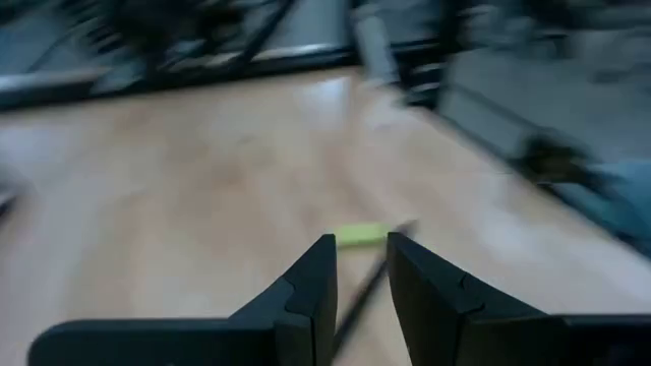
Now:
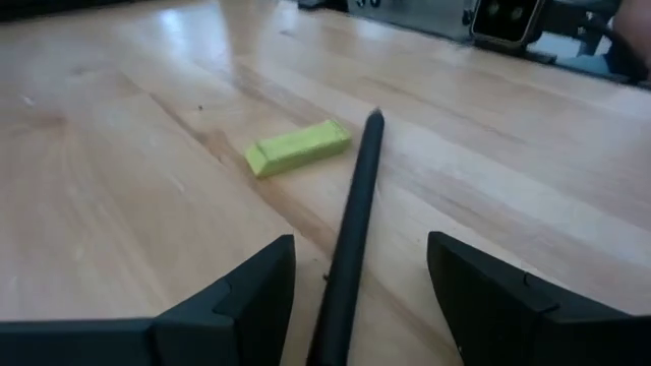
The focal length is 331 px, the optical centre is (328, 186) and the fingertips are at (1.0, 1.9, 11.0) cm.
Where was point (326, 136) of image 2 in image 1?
[369, 235]
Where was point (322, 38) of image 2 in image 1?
[406, 140]
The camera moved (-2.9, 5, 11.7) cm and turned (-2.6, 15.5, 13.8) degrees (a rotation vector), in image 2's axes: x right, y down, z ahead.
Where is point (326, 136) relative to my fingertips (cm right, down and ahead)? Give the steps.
Match in image 1: (369, 235)
Lens distortion: small
With the camera's turn undone = (369, 235) rotated by (2.6, -15.5, -13.8) degrees = (288, 219)
Shift in y = 219 − 136 = 83 px
Pixels from centre = 219 − 186 = 33 px
Depth = (focal length × move down − pixels from centre × move ahead) ÷ shift = (331 × 5 − 33 × 11.7) ÷ 83 = (1655 − 386.1) ÷ 83 = 1268.9 ÷ 83 = 15.3 cm
Right of the camera = (x − centre x) × depth ÷ focal length = (326 − 328) × 15.3 ÷ 331 = -0.1 cm
Down from the camera = (y − centre y) × depth ÷ focal length = (136 − 186) × 15.3 ÷ 331 = -2.3 cm
Offset = (right, down, depth) − fingertips = (-0.1, -2.3, 15.3) − (1.0, 1.9, 11.0) = (-1.1, -4.2, 4.3) cm
Between the fingers? no
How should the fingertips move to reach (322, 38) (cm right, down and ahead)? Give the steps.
Match in image 1: (406, 140)
Lens distortion: small
With the camera's turn undone = (406, 140) rotated by (2.6, -15.5, -13.8) degrees = (301, 119)
Shift in y = 119 − 38 = 81 px
Pixels from centre = 119 − 186 = -67 px
Depth = (focal length × move down − pixels from centre × move ahead) ÷ shift = (331 × 5 − (-67) × 11.7) ÷ 81 = (1655 − (-783.9)) ÷ 81 = 2438.9 ÷ 81 = 30.1 cm
Right of the camera = (x − centre x) × depth ÷ focal length = (322 − 328) × 30.1 ÷ 331 = -0.5 cm
Down from the camera = (y − centre y) × depth ÷ focal length = (38 − 186) × 30.1 ÷ 331 = -13.5 cm
Offset = (right, down, depth) − fingertips = (-0.5, -13.5, 30.1) − (1.0, 1.9, 11.0) = (-1.5, -15.4, 19.1) cm
Between the fingers? no
